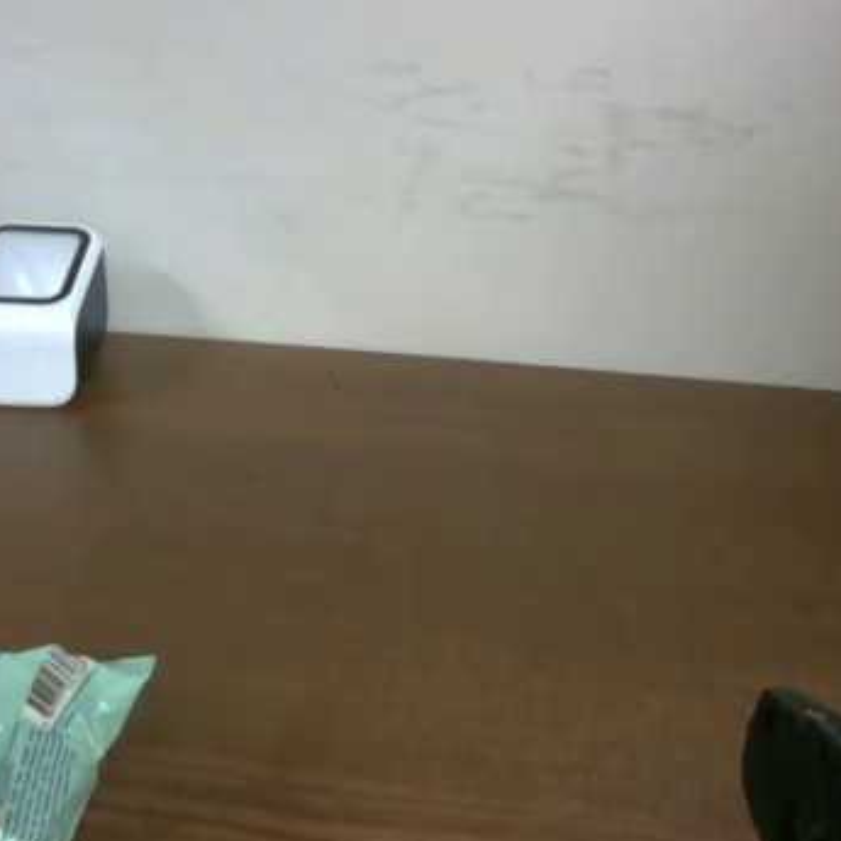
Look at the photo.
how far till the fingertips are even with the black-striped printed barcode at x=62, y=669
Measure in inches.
5.5 in
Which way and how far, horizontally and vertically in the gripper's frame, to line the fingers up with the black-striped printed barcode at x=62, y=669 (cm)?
left: 10.1 cm and down: 11.2 cm
